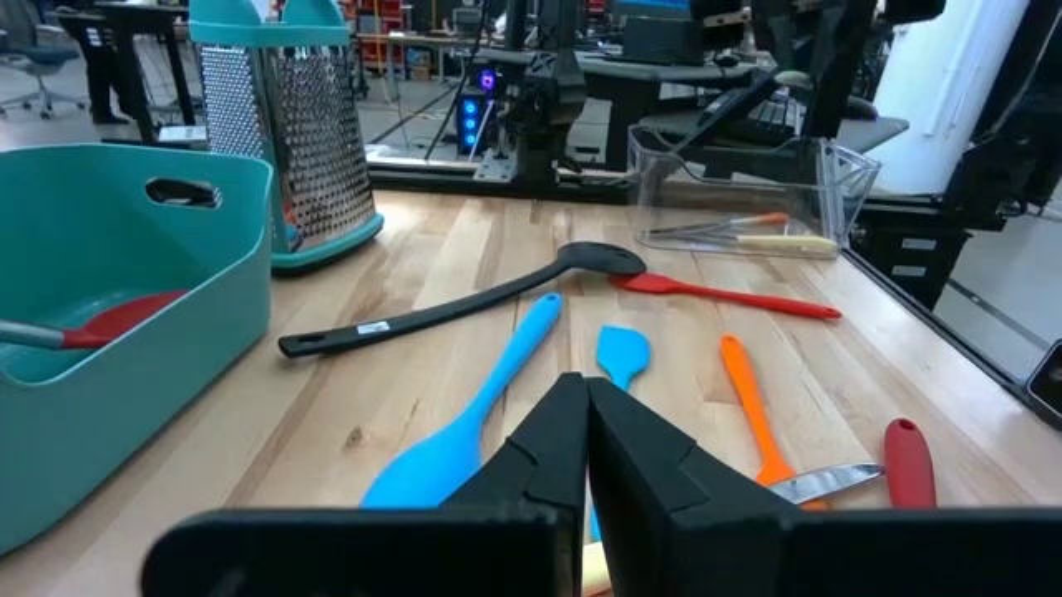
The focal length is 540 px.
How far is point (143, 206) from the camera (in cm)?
40.4
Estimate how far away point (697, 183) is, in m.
0.618
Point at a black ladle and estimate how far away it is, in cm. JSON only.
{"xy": [603, 257], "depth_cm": 51.0}
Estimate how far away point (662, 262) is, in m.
0.565
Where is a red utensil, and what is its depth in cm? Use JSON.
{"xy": [908, 463], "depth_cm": 29.6}
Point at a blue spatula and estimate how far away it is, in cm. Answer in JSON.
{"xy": [621, 342], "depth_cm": 41.2}
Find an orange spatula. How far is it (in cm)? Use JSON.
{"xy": [775, 471], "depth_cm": 29.6}
